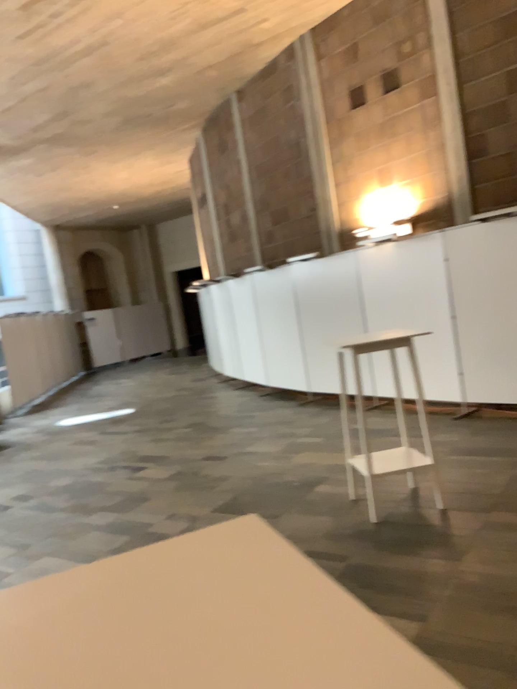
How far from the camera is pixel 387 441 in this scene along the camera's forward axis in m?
4.91

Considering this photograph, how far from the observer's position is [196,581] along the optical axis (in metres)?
0.84

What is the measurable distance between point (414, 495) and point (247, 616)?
3596 millimetres

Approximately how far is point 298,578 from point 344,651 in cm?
17

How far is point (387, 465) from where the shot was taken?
174 inches

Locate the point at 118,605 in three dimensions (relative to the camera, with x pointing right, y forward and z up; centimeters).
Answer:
(-19, 80, -37)

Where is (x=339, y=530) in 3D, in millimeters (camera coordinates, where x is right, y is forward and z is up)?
(520, 3672, -1226)

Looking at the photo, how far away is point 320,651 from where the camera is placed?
2.09 feet

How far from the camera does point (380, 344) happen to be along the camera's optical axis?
3.85 m

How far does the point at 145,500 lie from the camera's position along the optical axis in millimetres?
4777

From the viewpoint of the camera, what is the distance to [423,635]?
250 centimetres

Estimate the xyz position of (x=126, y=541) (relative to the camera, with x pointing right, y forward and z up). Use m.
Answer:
(-0.92, 4.08, -1.44)

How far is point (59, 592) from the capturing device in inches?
34.4

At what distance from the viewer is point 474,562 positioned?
306 cm
